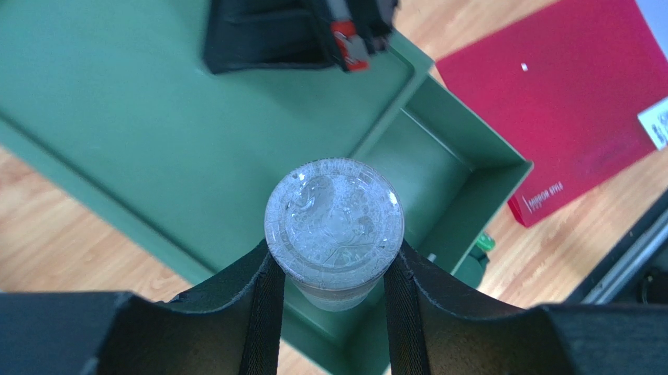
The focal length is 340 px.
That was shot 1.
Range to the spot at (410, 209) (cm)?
27.3
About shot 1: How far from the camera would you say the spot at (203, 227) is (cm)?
18.3
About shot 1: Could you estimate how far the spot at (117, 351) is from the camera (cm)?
3.2
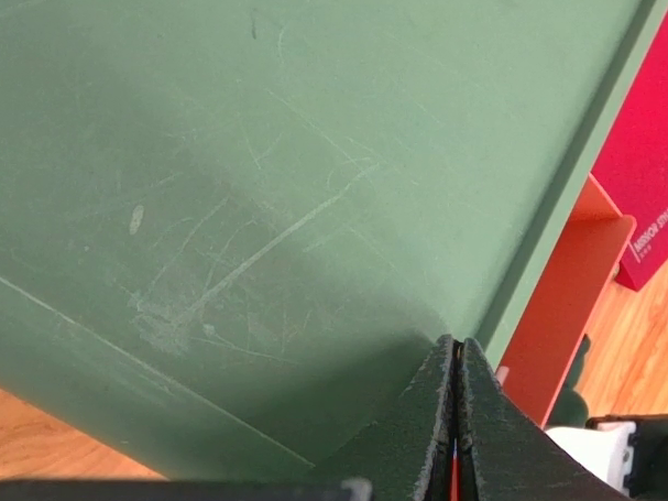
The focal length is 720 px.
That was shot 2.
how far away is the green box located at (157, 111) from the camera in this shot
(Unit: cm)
12.3
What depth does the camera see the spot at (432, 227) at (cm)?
14.8
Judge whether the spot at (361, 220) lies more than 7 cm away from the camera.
yes
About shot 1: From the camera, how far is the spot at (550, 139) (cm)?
44.1
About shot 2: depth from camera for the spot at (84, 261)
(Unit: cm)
11.6
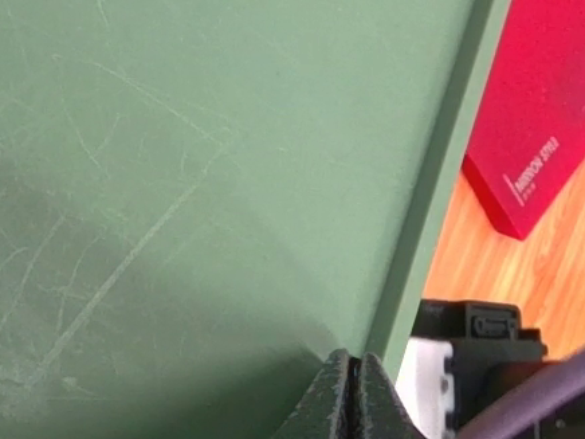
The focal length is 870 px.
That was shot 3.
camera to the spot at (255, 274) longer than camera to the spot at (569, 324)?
no
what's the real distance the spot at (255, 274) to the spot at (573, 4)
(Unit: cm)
49.8
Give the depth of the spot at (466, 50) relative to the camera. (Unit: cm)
17.5
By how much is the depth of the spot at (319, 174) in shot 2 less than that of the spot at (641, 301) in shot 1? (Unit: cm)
29.9
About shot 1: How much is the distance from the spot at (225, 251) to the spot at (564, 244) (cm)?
45.2
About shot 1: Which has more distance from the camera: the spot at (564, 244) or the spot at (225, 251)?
spot at (564, 244)
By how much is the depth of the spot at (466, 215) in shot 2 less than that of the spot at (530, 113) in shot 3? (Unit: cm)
37.6
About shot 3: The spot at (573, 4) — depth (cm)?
57.2
